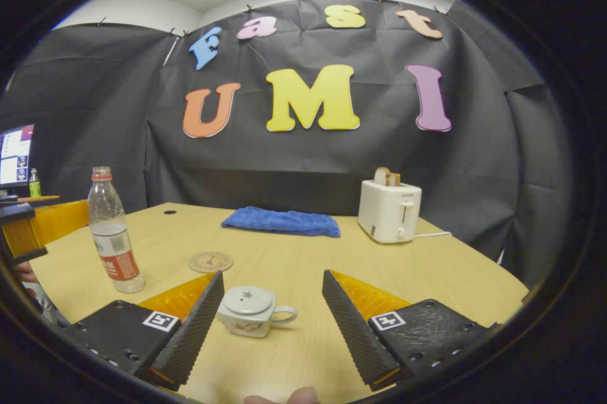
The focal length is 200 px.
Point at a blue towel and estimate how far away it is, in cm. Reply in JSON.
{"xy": [255, 219], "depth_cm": 61.3}
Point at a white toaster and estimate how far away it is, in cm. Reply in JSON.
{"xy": [389, 207], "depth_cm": 42.4}
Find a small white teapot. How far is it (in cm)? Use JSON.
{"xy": [246, 309], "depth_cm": 15.9}
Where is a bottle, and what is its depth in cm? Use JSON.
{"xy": [106, 211], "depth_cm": 19.9}
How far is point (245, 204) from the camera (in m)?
0.812
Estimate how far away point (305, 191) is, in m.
0.722
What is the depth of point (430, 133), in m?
0.504
